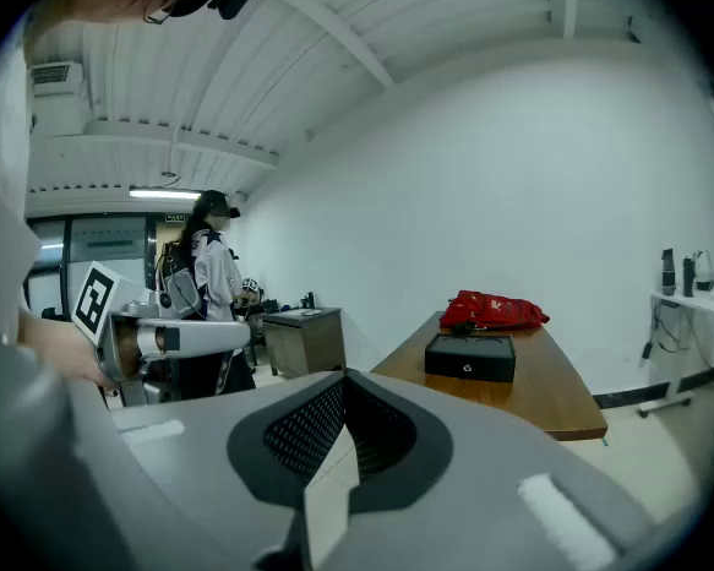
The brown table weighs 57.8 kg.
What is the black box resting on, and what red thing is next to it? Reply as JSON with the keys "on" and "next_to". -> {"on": "brown wooden table", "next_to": "red cloth item"}
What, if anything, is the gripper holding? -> The gripper doesn't appear to be holding anything.
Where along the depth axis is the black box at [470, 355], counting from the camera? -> approximately 0.42 m
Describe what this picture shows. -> A fisheye view over a gripper shows a white-walled room with a black box and a red cloth item on a wooden table, and a person with a backpack standing to the left.
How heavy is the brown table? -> The brown table weighs 57.8 kg.
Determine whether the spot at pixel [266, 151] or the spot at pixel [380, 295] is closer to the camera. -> the spot at pixel [380, 295]
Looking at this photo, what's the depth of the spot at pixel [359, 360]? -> approximately 1.73 m
